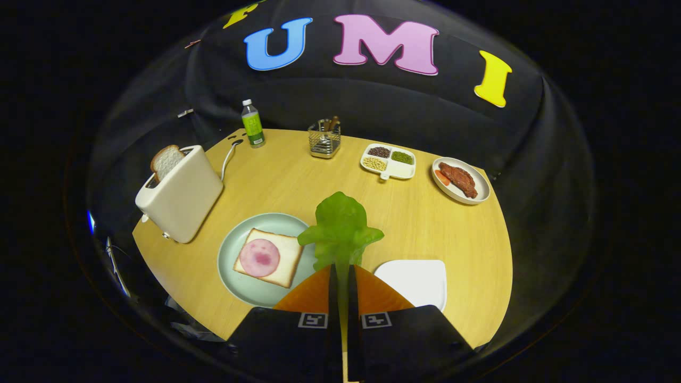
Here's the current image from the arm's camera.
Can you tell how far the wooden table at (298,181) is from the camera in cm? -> 44.7 centimeters.
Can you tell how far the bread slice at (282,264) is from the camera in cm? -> 25.5 centimeters.
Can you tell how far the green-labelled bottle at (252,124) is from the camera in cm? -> 50.0 centimeters.
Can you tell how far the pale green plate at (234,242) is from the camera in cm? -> 27.8 centimeters.
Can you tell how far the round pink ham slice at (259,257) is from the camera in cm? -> 25.3 centimeters.
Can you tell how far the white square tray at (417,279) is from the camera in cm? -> 25.7 centimeters.
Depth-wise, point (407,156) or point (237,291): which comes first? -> Point (237,291).
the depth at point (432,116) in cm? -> 51.9 centimeters.
